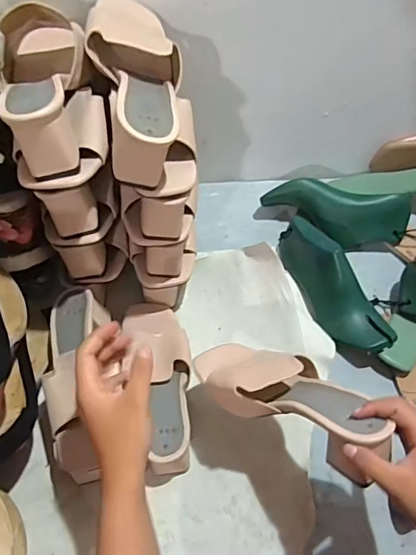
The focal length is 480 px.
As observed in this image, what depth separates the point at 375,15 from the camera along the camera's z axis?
60.9 centimetres

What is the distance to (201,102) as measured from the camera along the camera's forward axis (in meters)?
0.697

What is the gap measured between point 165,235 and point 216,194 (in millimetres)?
264

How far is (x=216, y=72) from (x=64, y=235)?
0.997 ft

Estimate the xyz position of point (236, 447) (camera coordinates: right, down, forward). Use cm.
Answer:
(3.7, 22.0, 58.8)

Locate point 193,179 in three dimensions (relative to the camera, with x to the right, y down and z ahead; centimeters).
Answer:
(-1.4, -9.8, 52.0)

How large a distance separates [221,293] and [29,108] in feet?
1.132

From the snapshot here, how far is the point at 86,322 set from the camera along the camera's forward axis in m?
0.592

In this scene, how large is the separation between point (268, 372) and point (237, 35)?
16.62 inches

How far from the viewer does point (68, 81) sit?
51.9 centimetres

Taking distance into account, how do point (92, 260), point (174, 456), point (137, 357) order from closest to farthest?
point (137, 357), point (174, 456), point (92, 260)

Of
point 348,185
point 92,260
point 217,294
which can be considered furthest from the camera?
point 348,185

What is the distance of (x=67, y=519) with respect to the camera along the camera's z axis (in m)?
0.539

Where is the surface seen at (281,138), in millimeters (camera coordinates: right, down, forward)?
(116, -206, 768)

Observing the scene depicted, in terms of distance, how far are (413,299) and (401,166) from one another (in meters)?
0.236

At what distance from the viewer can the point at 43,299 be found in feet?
2.191

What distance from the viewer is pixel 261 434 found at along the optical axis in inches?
23.39

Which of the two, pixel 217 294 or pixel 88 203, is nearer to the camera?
pixel 88 203

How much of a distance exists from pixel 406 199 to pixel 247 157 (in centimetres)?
25.3

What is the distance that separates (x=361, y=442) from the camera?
0.380 m

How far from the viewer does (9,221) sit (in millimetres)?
550

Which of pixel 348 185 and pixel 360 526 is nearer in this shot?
pixel 360 526

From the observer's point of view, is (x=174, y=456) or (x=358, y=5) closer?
(x=174, y=456)
